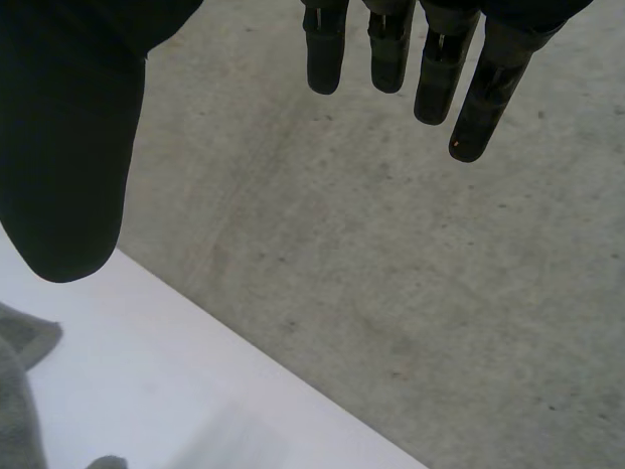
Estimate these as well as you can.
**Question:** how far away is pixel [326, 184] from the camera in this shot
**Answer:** 69.3 cm

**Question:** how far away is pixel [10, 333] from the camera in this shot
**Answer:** 43.0 cm

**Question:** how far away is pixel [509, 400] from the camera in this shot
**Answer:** 65.8 cm

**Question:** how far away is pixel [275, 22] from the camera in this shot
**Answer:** 69.2 cm

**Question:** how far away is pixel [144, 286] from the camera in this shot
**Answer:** 71.5 cm

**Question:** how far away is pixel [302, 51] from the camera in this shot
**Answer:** 68.6 cm

